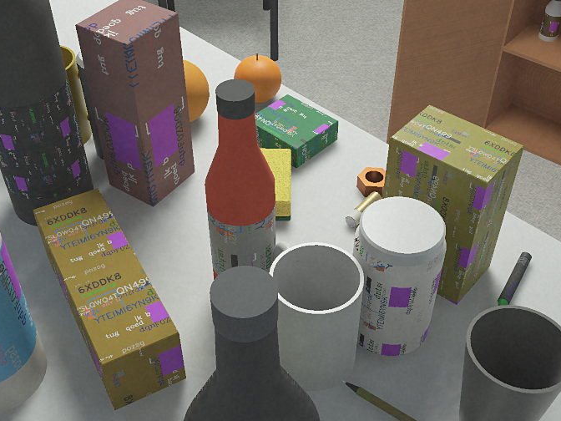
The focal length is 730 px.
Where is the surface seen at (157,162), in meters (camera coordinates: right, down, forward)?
(-0.131, -0.051, 0.772)

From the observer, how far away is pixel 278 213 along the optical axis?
0.774m

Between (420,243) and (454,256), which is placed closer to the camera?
(420,243)

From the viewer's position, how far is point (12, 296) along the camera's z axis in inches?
22.20

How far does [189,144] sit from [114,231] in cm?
16.9

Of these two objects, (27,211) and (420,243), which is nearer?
(420,243)

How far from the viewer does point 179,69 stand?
740 mm

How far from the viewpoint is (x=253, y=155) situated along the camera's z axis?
0.586 metres

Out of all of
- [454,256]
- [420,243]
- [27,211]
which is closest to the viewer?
[420,243]

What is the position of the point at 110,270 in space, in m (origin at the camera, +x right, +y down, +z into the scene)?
(-0.150, 0.053, 0.643)

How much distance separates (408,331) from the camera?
2.058 ft

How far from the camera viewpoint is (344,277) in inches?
24.48

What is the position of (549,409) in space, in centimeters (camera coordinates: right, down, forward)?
(22.7, 16.8, 61.7)

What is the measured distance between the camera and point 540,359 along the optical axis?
0.573m

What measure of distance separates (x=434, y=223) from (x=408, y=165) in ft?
0.236

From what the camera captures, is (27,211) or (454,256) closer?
(454,256)

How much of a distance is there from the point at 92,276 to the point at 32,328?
0.214 feet

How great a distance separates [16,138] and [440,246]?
0.409m

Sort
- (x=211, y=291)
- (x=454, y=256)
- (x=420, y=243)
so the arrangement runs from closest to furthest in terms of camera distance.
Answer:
(x=211, y=291) < (x=420, y=243) < (x=454, y=256)

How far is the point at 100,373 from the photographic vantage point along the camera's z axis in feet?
2.026

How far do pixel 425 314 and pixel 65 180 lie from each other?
1.265 ft

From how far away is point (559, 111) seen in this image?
7.644ft

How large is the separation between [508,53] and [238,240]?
1.788 metres
